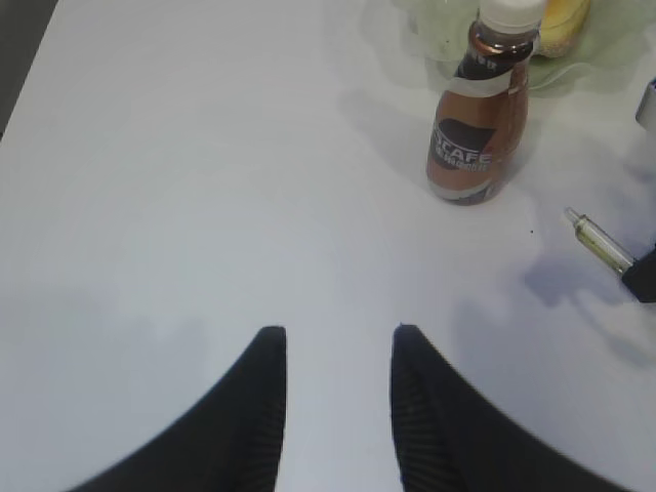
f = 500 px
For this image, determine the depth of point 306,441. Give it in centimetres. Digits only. 31.5
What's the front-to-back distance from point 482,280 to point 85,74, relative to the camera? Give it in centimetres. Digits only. 13.0
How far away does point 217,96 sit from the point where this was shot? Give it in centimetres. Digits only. 46.2
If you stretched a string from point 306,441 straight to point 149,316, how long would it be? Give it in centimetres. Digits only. 14.3
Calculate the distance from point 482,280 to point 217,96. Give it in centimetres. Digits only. 28.2
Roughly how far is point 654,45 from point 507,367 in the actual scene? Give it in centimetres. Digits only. 33.5
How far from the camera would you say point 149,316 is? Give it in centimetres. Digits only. 36.3
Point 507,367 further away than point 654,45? nope
